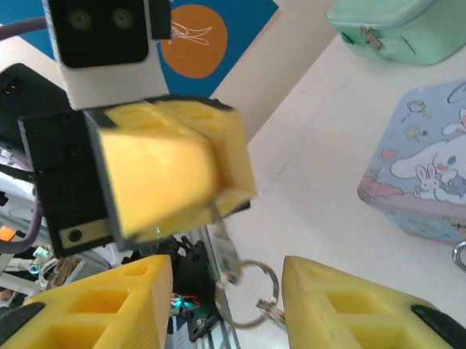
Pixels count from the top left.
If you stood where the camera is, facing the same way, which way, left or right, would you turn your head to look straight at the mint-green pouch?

Right

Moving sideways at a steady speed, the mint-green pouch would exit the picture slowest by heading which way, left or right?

Left

